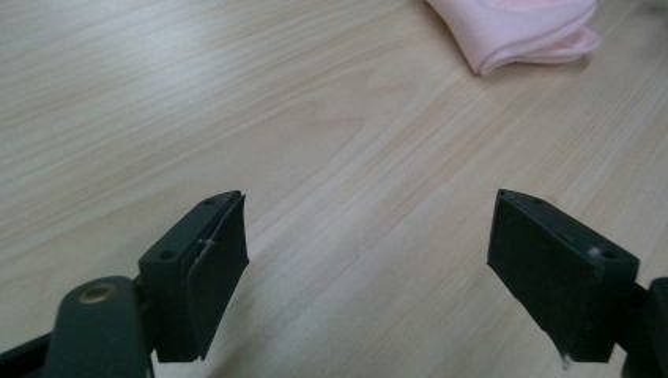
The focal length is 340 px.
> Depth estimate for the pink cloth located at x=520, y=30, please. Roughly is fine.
about 18 cm
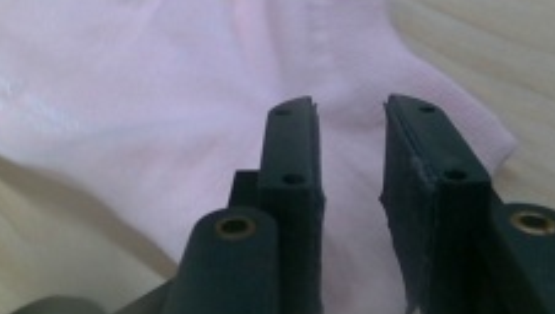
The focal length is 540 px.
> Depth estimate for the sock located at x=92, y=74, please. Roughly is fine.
about 15 cm
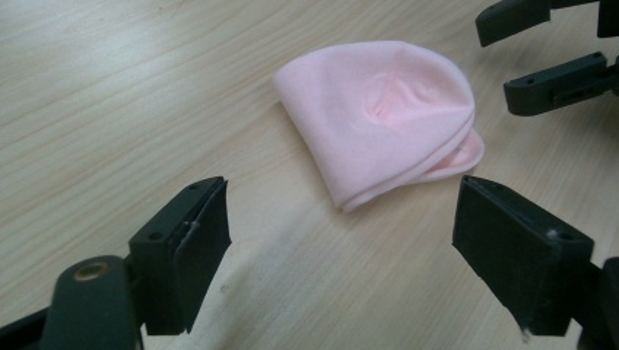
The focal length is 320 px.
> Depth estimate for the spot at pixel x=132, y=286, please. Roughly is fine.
about 6 cm
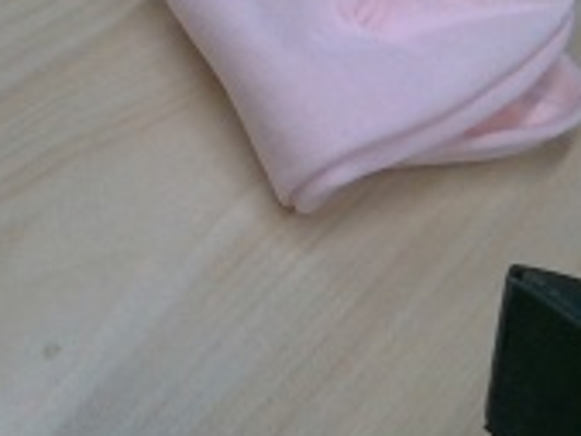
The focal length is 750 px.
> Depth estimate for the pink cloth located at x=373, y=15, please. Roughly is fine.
about 20 cm
